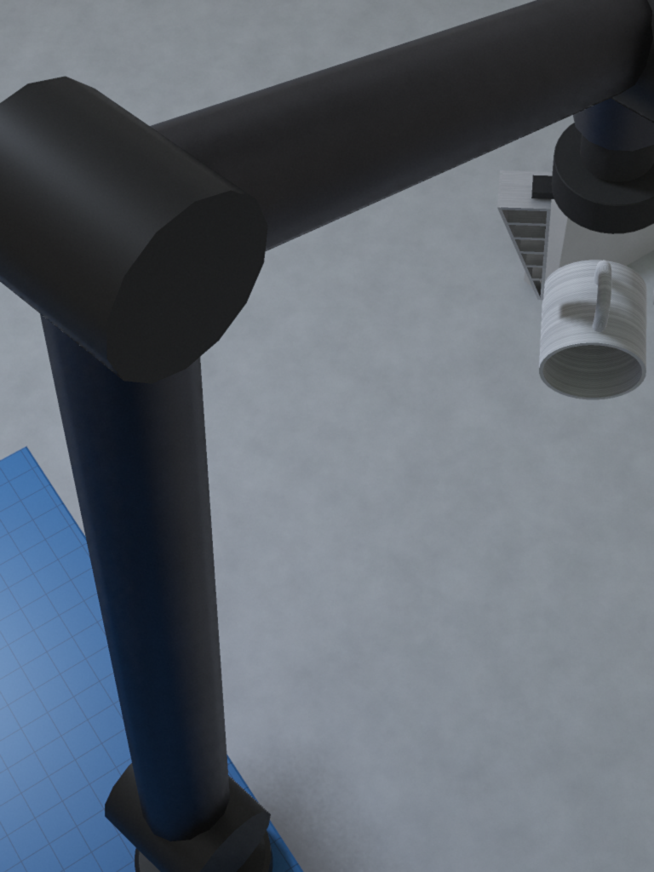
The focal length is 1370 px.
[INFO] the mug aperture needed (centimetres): 7.8
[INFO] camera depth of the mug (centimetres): 101.4
